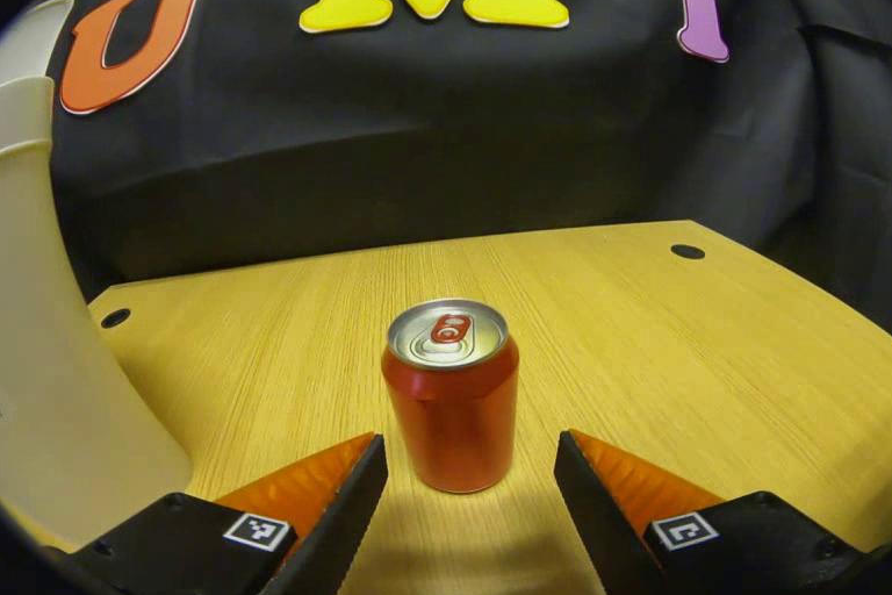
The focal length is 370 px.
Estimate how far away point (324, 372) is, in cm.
29.0
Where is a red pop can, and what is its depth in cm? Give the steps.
Pixel: (453, 350)
Edge pixels: (389, 395), (515, 395)
Span in pixels = 515 − 389 = 126 px
Physical span ≈ 5.6 cm
Distance from the camera = focal length × physical span ÷ span in pixels = 370 × 5.6 ÷ 126 = 16.4 cm
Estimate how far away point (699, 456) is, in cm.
19.1
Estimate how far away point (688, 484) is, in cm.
9.1
